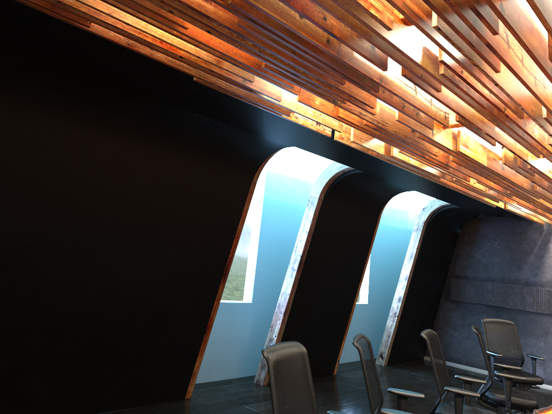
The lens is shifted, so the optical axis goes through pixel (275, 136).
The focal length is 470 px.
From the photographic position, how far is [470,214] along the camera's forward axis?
9689 mm

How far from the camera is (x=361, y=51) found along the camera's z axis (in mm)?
2652

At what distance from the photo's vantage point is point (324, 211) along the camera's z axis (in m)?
6.91

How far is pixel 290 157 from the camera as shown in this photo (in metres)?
8.25

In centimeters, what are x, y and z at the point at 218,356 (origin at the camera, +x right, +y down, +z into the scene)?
(-82, 313, 672)

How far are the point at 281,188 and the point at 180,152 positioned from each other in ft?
10.6

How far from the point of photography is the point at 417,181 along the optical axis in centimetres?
678

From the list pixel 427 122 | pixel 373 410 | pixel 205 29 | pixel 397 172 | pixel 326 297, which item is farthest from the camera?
pixel 326 297

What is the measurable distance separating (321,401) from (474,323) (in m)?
4.82

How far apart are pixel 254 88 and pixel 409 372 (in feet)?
24.4

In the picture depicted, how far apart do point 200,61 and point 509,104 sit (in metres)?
2.08

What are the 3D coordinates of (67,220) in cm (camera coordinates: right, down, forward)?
(-192, 78, 436)

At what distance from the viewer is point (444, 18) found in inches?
85.6

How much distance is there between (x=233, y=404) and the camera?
18.7 ft

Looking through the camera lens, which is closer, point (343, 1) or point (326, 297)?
point (343, 1)

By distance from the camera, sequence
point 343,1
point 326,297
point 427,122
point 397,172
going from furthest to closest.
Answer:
point 326,297 → point 397,172 → point 427,122 → point 343,1

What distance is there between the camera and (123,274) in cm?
484

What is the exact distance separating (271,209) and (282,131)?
3.12 metres

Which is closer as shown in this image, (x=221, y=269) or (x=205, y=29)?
(x=205, y=29)

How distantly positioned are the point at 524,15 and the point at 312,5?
1.07 m

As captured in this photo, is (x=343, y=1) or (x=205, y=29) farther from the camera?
(x=205, y=29)

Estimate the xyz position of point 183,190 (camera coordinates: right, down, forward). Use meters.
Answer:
(-1.01, 0.60, 5.18)

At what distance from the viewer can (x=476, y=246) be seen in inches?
391
